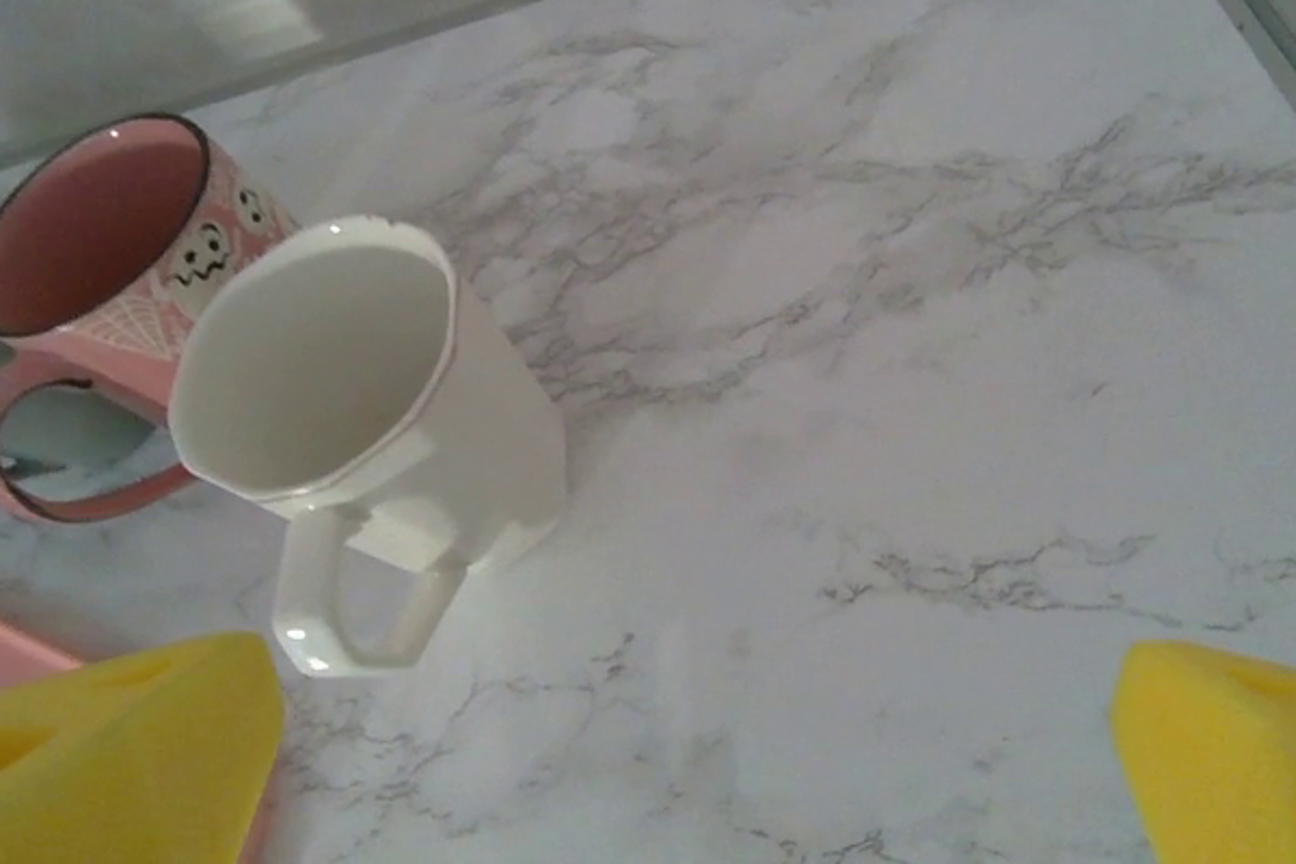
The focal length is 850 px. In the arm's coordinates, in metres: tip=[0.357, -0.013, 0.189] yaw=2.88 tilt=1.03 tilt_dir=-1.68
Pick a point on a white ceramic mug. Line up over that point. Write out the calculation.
White ceramic mug: at (353, 394)
Where the gripper would land: (851, 814)
Error right in the picture ≈ -0.145 m
Error up in the picture ≈ 0.119 m
Picture right, in the arm's axes = (cos(yaw), sin(yaw)) = (cos(2.88), sin(2.88)) = (-0.966, 0.259)
Picture up, in the arm's axes = (-sin(yaw), cos(yaw)) = (-0.259, -0.966)
Move = error right · picture right + error up · picture up = -0.145 · (-0.966, 0.259) + 0.119 · (-0.259, -0.966) = (0.109, -0.153) m
Goal = tip + move = (0.357, -0.013) + (0.109, -0.153) = (0.466, -0.166) m
Length of the move = √(0.109² + (-0.153)²) = 0.188 m
Lined up before moving (within 0.02 m)? 0.188 ≥ 0.02, so no
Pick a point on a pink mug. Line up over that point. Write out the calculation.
Pink mug: at (122, 236)
Where the gripper would land: (851, 814)
Error right in the picture ≈ -0.231 m
Error up in the picture ≈ 0.175 m
Picture right, in the arm's axes = (cos(yaw), sin(yaw)) = (cos(2.88), sin(2.88)) = (-0.966, 0.259)
Picture up, in the arm's axes = (-sin(yaw), cos(yaw)) = (-0.259, -0.966)
Move = error right · picture right + error up · picture up = -0.231 · (-0.966, 0.259) + 0.175 · (-0.259, -0.966) = (0.178, -0.229) m
Goal = tip + move = (0.357, -0.013) + (0.178, -0.229) = (0.535, -0.242) m
Length of the move = √(0.178² + (-0.229)²) = 0.290 m
Lined up before moving (within 0.02 m)? 0.290 ≥ 0.02, so no
